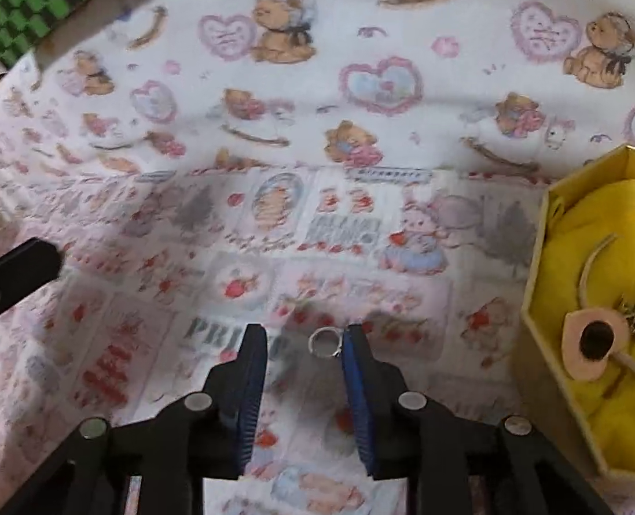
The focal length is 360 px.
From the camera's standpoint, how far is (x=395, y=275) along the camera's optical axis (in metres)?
0.143

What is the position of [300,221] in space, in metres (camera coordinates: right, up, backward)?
(-0.008, 0.017, -0.172)

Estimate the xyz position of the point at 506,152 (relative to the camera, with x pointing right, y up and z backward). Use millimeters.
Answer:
(88, 47, -142)

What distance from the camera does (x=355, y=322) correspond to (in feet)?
0.446

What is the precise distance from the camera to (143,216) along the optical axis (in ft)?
0.711

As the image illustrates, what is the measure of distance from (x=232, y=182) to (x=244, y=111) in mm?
48

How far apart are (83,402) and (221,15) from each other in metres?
0.202

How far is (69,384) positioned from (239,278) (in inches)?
4.80

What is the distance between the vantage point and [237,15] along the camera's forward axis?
11.9cm

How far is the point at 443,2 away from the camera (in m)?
0.095

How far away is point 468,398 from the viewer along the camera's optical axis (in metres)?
0.107

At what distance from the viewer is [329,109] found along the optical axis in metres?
0.155

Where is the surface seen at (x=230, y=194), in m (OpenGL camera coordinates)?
(-0.050, 0.036, -0.199)

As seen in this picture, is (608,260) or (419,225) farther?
(419,225)

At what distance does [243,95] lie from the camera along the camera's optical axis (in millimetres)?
159

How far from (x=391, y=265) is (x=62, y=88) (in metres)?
0.243

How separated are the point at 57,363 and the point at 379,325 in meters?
0.188

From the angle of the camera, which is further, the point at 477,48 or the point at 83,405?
the point at 83,405

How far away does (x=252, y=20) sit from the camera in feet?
0.397

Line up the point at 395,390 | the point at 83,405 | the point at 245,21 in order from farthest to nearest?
the point at 83,405
the point at 245,21
the point at 395,390

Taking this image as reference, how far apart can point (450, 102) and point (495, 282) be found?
77mm

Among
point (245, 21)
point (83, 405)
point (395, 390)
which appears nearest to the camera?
point (395, 390)
